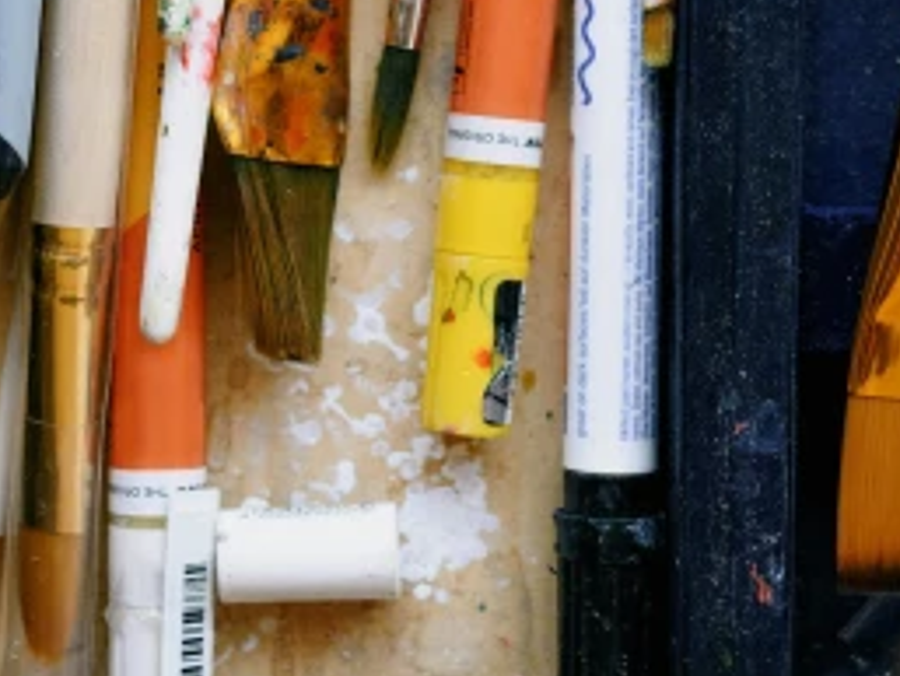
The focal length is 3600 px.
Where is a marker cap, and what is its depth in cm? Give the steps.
Location: (309, 555)
Edge pixels: (218, 558), (397, 551)
Size in pixels = sqrt((397 - 218)**2 + (558 - 551)**2) = 179 px
Physical size ~ 2.7 cm
Depth = focal length * physical size / size in pixels = 3600 * 2.7 / 179 = 54.3 cm
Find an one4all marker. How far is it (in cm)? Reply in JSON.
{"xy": [509, 8], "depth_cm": 54.1}
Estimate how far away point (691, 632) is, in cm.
51.8
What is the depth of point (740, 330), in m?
0.517
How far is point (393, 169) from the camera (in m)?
0.556
